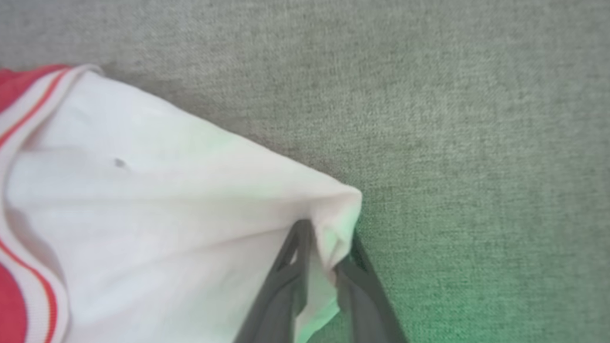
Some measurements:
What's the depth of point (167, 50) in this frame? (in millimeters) ~111 mm
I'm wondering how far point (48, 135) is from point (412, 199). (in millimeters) ~127 mm
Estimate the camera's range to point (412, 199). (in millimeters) ~90 mm
